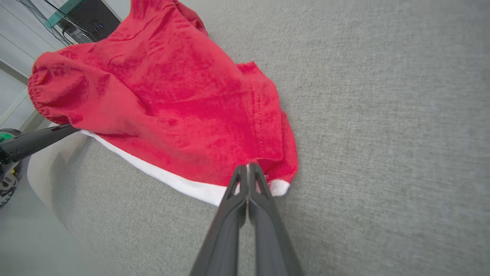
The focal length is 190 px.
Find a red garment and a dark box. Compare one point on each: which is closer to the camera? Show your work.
Red garment: at (172, 107), depth ≈ 16.5 cm
Dark box: at (90, 18), depth ≈ 128.3 cm
Comparison: 16.5 < 128.3
Closer to the camera: red garment
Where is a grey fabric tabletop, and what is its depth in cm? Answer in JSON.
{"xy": [383, 115], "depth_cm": 10.2}
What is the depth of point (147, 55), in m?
0.169
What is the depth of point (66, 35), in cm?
123.9
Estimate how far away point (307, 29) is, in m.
0.162
